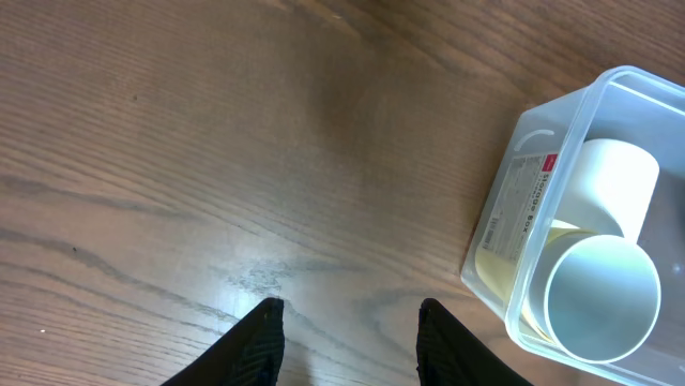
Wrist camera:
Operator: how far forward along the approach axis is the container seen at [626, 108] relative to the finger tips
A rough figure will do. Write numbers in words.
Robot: Sixteen centimetres.
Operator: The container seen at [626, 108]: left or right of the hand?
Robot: Right.
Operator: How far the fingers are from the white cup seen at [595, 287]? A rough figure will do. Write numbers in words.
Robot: Twenty-one centimetres.
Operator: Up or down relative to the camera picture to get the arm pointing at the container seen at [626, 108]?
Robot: Up.
